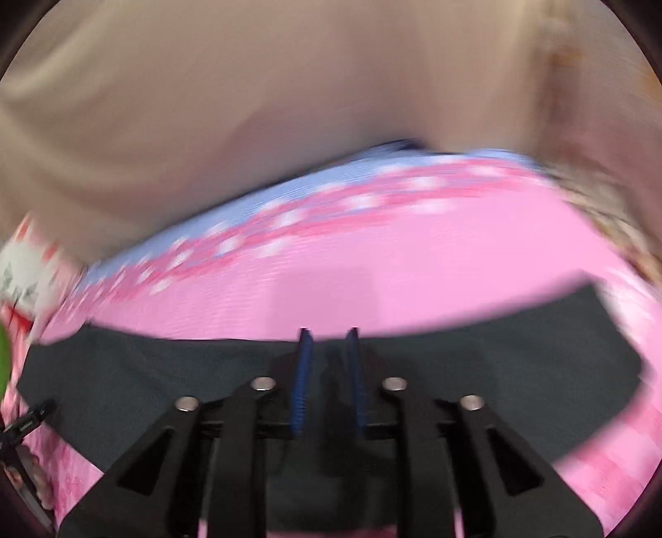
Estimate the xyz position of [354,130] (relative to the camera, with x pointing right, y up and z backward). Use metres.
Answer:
(0.047, 0.232, -0.375)

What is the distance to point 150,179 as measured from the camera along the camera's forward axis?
0.370 meters

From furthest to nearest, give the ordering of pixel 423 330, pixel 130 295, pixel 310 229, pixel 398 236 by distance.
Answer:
1. pixel 130 295
2. pixel 310 229
3. pixel 398 236
4. pixel 423 330

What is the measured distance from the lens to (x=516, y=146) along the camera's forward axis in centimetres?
31.9

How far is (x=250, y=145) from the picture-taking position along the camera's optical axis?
36.4cm

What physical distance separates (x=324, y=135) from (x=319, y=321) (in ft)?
1.020

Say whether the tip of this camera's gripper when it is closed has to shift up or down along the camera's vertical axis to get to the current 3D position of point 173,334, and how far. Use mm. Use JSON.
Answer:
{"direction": "down", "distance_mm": 43}

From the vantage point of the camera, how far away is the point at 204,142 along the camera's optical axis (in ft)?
1.106

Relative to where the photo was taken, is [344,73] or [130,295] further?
[130,295]

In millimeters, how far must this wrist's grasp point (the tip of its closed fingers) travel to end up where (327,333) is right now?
77

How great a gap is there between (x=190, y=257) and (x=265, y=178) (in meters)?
0.194

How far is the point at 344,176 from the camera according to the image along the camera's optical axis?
398 millimetres

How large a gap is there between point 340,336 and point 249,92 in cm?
34.6

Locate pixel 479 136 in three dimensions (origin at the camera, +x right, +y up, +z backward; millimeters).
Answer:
(258, 224, -324)

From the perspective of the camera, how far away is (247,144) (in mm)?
361

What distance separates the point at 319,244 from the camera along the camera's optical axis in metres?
0.292

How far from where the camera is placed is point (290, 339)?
8.24 inches

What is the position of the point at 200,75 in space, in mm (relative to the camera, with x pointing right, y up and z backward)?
(-180, 279, -249)

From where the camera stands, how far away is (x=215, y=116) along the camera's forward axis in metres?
0.307

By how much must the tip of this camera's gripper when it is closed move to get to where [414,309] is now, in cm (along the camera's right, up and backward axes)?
(7.1, 0.5, -6.6)

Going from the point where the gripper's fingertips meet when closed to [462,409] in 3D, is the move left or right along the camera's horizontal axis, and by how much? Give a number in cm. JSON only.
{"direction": "right", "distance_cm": 4.0}

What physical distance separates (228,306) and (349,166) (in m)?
0.313

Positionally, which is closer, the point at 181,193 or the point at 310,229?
the point at 310,229

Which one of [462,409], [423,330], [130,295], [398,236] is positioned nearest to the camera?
[462,409]

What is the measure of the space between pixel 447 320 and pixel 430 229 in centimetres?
11.2

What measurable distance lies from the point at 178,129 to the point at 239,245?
221mm
